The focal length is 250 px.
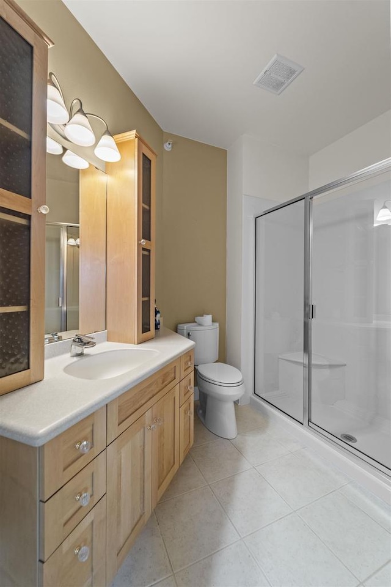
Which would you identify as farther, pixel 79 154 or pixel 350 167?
pixel 350 167

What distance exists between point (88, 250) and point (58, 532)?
1.28 meters

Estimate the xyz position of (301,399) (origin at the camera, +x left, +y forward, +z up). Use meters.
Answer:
(-0.86, 2.06, -0.86)

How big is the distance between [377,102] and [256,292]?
182cm

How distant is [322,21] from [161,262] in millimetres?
1891

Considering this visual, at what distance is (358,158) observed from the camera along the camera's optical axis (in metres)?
2.36

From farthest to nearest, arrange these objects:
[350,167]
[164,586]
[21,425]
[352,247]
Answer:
[350,167] > [352,247] > [164,586] > [21,425]

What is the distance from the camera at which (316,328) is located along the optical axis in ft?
6.70

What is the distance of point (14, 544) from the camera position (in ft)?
2.31

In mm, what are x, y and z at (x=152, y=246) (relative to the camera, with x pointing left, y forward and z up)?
(310, 1835, 337)

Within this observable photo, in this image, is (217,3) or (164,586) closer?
(164,586)

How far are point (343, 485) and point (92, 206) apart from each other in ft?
7.43

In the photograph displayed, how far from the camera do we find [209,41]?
1.54m

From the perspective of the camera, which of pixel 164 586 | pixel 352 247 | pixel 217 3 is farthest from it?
pixel 352 247

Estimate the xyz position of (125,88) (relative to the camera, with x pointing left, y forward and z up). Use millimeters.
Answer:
(506, 1843, 1483)

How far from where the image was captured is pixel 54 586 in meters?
0.70

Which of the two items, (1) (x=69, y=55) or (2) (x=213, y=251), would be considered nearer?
(1) (x=69, y=55)

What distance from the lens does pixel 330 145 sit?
8.56 feet

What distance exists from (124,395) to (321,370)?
5.48ft

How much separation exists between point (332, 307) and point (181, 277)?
1.36 metres

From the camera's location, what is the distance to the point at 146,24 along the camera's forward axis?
144 cm

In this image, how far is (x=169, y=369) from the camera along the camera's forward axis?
1.37 metres

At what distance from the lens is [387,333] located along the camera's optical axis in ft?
5.74
